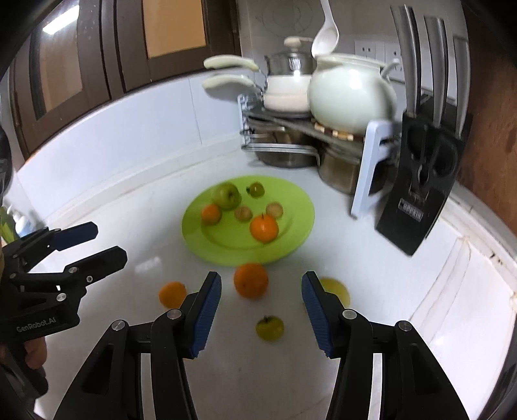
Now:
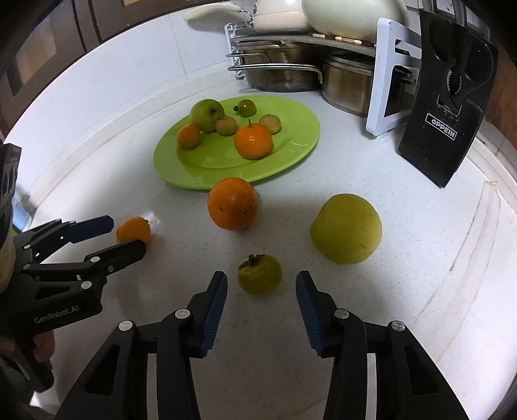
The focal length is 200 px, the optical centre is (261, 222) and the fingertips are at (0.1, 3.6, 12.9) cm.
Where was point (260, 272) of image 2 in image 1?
[270, 326]
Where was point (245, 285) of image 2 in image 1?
[259, 333]
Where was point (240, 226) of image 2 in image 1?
[256, 296]
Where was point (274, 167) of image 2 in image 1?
[280, 252]
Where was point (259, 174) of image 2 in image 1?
[269, 257]
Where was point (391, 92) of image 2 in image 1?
[376, 177]
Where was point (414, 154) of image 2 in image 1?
[389, 231]
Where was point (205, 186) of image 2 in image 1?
[226, 261]
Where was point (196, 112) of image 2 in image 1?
[217, 193]
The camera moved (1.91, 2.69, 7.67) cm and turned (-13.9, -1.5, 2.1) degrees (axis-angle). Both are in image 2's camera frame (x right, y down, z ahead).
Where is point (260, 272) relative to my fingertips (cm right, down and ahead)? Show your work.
In image 1: (270, 326)
Lens distortion: too large to triangulate
Depth ≈ 12.2 cm
Right of the camera = (x - centre x) · depth / focal length = (260 - 261) · 12.2 / 200 = -0.1 cm
Down from the camera = (y - centre y) · depth / focal length = (272 - 222) · 12.2 / 200 = 3.0 cm
From the fingertips = (right, down, depth) - fingertips = (-0.1, 3.0, 12.2) - (0.1, 3.6, 12.9) = (-0.2, -0.6, -0.7) cm
Between the fingers? yes
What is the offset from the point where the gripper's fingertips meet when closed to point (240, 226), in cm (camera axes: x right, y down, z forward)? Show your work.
In image 1: (256, 296)
Lens distortion: small
Without the rotation = (256, 296) rotated by (13.9, 1.5, -2.1) degrees = (263, 244)
Shift in x = 263 - 240 = 23 px
Pixels from centre = 263 - 261 = 2 px
Depth = (focal length · move right - pixels from centre · move ahead) / shift = (200 · 1.91 - 2 · 7.67) / 23 = (382 - 15.34) / 23 = 366.66 / 23 = 15.9 cm
Right of the camera = (x - centre x) · depth / focal length = (240 - 261) · 15.9 / 200 = -1.7 cm
Down from the camera = (y - centre y) · depth / focal length = (226 - 222) · 15.9 / 200 = 0.3 cm
From the fingertips = (right, down, depth) - fingertips = (-1.7, 0.3, 15.9) - (0.1, 3.6, 12.9) = (-1.8, -3.3, 3.0) cm
Between the fingers? no
